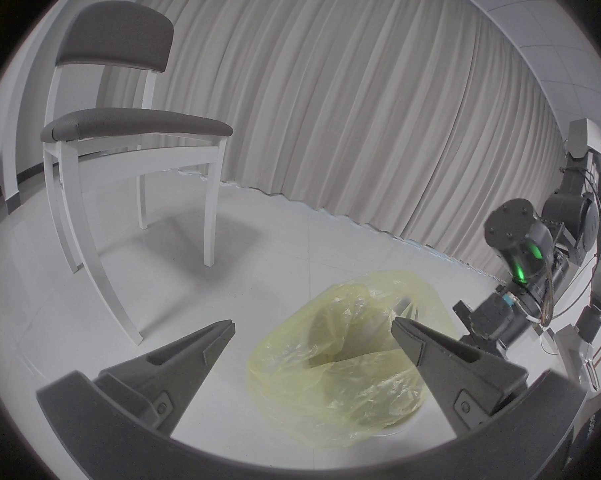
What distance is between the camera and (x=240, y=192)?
3.845 feet

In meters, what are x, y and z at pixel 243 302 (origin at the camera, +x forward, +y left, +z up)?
(0.473, 0.166, -0.181)

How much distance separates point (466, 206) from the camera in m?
1.10

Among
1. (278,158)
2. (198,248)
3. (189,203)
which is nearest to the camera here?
(198,248)

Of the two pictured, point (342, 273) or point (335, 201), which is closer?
point (342, 273)

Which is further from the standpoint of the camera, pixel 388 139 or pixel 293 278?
pixel 388 139

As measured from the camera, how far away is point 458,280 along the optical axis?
102.0cm

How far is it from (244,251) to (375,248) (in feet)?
2.66

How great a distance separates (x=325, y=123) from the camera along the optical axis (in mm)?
1043

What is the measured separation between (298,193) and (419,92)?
1.17 m

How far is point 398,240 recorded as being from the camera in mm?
1348

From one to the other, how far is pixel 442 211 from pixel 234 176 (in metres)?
1.72

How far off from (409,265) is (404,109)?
3.527 ft

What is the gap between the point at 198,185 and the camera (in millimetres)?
1057

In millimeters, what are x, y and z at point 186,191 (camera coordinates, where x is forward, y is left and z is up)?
(919, 691, 289)

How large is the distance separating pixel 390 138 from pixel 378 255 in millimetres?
829

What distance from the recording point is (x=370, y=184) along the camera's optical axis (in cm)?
122.2

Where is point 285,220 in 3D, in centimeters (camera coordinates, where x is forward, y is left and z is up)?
(100.1, 9.0, 11.3)

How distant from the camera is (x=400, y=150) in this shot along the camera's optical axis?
3.436 ft

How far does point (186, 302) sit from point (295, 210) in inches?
35.79

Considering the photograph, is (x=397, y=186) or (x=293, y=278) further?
(x=397, y=186)

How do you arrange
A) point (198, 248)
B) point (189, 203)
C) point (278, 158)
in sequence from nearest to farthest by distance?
1. point (198, 248)
2. point (189, 203)
3. point (278, 158)

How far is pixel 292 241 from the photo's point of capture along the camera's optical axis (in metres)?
0.84
